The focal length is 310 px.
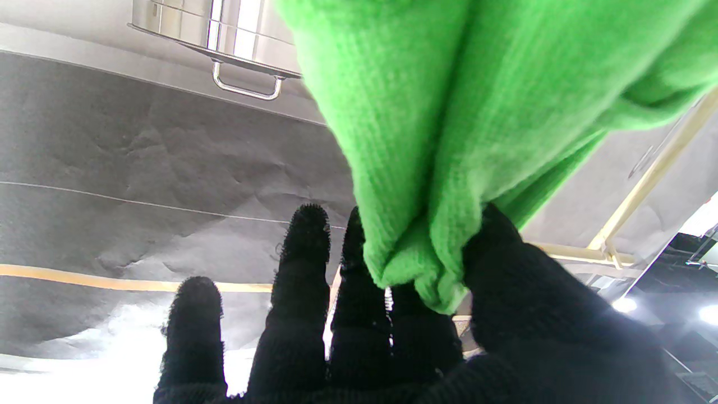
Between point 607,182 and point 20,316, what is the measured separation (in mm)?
1227

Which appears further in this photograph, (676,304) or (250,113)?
(676,304)

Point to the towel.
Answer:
(448,139)

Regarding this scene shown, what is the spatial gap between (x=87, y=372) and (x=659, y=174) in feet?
2.930

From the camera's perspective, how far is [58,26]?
348 millimetres

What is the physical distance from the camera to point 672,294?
376.7 cm

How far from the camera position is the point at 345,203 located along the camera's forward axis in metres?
0.539

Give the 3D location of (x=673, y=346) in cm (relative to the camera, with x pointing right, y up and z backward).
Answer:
(388.7, -167.9, -358.8)

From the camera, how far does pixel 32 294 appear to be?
0.460 metres

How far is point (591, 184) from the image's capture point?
0.753 m

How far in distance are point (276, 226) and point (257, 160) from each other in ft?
0.392

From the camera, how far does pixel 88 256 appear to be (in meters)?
0.459

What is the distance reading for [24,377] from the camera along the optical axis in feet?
1.677

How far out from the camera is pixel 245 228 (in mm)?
507

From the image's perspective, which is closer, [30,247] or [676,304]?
[30,247]

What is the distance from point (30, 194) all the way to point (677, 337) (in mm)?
5662

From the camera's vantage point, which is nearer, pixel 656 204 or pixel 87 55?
pixel 87 55

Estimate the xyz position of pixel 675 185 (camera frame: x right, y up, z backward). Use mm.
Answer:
(917, 59, -847)
